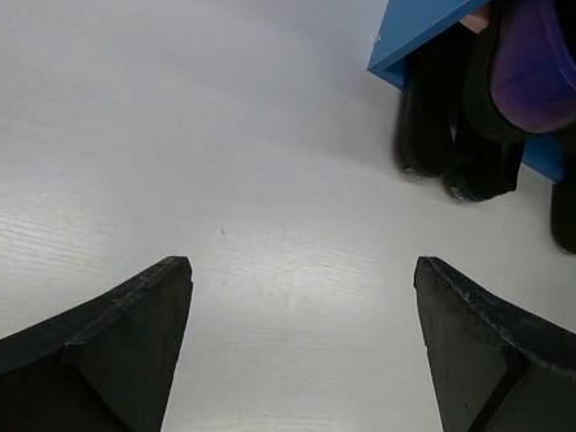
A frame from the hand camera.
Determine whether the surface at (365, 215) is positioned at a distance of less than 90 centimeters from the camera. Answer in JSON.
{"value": true}
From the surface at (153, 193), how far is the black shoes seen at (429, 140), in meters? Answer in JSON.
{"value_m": 0.26}
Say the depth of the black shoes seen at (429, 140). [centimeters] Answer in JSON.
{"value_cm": 47}
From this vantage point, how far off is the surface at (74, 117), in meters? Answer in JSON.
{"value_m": 0.41}
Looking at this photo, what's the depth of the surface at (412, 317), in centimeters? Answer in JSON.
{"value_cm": 51}
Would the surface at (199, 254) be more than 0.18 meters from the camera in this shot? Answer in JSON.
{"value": true}
